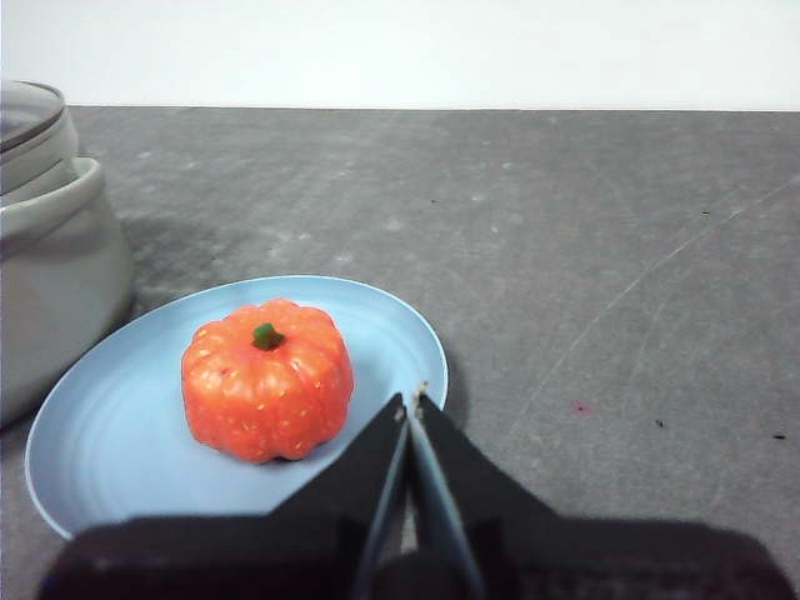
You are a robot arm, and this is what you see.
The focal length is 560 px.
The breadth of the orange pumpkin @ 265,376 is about 7.4 centimeters.
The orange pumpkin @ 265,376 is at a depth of 24.0 centimeters.
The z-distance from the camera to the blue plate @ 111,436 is 28.5 centimeters.
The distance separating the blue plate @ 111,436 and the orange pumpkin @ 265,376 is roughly 10.6 centimeters.
